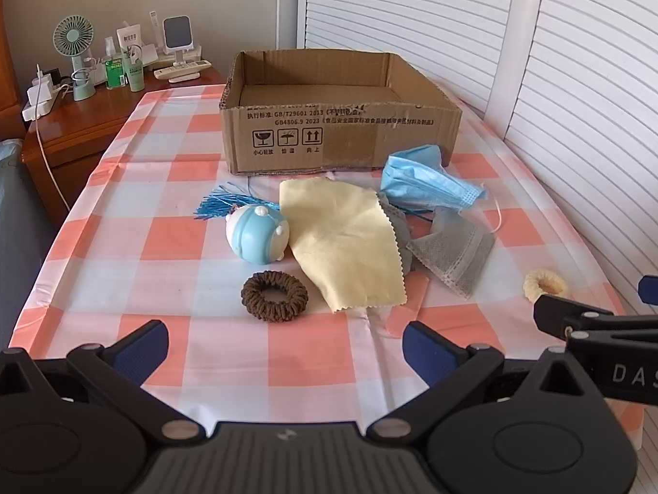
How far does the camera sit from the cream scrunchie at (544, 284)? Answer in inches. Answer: 9.8 inches
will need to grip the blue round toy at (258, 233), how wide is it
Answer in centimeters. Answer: 4.6 centimeters
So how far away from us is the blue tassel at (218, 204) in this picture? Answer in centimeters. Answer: 33.3 centimeters
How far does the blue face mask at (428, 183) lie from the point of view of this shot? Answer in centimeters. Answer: 29.2 centimeters
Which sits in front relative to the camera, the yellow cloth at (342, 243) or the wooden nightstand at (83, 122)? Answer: The yellow cloth
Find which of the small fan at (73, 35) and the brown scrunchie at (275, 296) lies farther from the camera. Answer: The small fan
